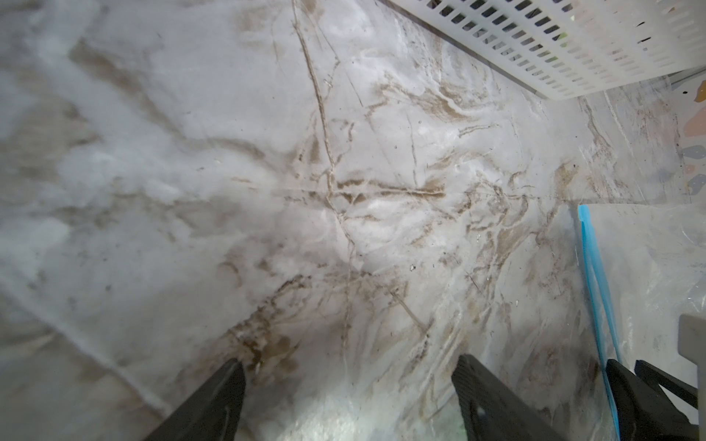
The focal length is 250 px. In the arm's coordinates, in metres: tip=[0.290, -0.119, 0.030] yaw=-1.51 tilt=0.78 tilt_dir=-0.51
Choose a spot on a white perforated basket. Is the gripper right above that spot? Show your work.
White perforated basket: pixel (574, 48)
Going straight down, the gripper lands at: (323, 357)
Offset right in the picture ~ 0.164 m
Offset up in the picture ~ 0.180 m
Picture right, in the arm's axes = (cos(yaw), sin(yaw)) = (cos(-1.51), sin(-1.51)) = (0.061, -0.998)
Picture up, in the arm's axes = (-sin(yaw), cos(yaw)) = (0.998, 0.061)
Move = offset right * picture right + offset up * picture up = 0.164 * (0.061, -0.998) + 0.180 * (0.998, 0.061) = (0.190, -0.153) m
Target = tip + move = (0.290, -0.119) + (0.190, -0.153) = (0.480, -0.272) m
Length of the move = sqrt(0.190**2 + (-0.153)**2) = 0.244 m
Lined up (within 0.02 m)? 0.244 >= 0.02, so no
